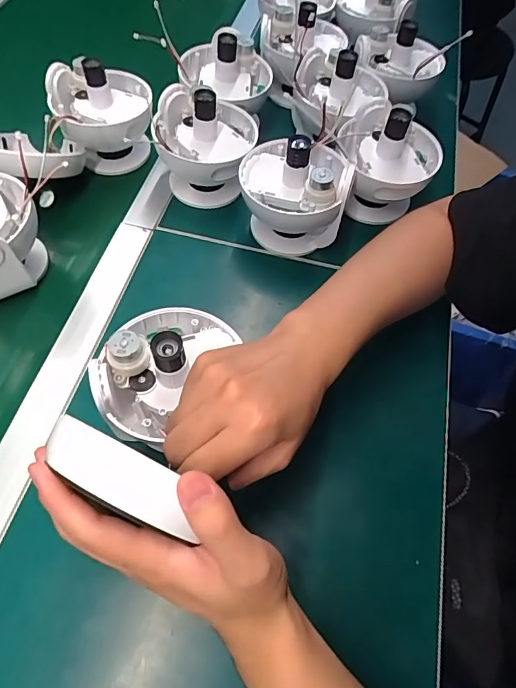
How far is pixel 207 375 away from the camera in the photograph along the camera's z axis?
0.277m

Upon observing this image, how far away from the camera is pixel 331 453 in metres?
0.385

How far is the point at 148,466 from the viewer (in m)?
0.224

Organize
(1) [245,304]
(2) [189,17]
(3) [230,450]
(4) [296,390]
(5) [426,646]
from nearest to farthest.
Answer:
(3) [230,450]
(4) [296,390]
(5) [426,646]
(1) [245,304]
(2) [189,17]

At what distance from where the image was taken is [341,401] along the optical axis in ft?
1.288

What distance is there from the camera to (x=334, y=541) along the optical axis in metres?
0.366

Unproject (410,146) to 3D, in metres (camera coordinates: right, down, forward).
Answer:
(0.175, -0.226, 0.506)

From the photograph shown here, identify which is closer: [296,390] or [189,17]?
[296,390]

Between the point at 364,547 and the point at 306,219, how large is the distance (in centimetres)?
30.8

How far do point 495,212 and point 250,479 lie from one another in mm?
302

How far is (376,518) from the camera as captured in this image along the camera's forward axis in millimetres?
373

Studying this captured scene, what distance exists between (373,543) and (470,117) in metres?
1.542

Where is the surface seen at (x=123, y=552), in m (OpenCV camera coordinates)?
(-0.071, 0.110, 0.233)

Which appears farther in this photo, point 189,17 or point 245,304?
point 189,17

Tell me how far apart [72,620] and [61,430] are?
187 mm

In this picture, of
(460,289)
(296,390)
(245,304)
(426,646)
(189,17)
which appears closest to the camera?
(296,390)

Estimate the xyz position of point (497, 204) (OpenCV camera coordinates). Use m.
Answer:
(0.204, -0.119, 0.376)

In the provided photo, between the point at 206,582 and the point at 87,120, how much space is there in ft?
1.639

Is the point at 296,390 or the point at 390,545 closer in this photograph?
the point at 296,390

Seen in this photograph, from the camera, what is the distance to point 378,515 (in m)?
0.374

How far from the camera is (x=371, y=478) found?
0.385 m

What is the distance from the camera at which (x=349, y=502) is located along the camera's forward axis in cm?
37.6

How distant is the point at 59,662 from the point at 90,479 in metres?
0.199
